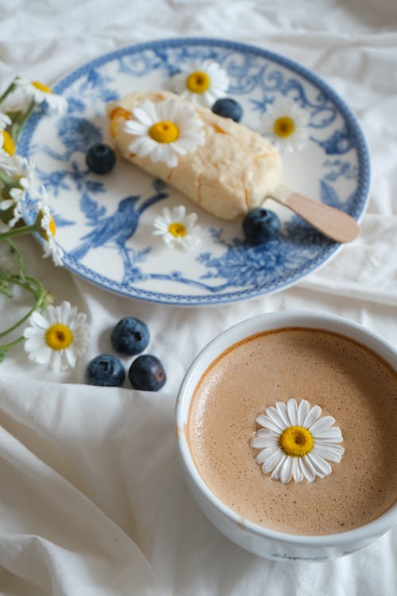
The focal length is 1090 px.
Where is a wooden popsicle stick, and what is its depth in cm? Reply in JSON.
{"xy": [318, 214], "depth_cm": 53.9}
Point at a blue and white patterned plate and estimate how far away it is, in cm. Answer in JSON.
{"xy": [149, 195], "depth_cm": 56.4}
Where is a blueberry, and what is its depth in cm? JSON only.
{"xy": [260, 225], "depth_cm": 53.4}
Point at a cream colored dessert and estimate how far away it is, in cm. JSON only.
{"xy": [212, 162], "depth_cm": 55.3}
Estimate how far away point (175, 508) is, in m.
0.47
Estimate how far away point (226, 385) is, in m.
0.46
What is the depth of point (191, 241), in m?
0.54
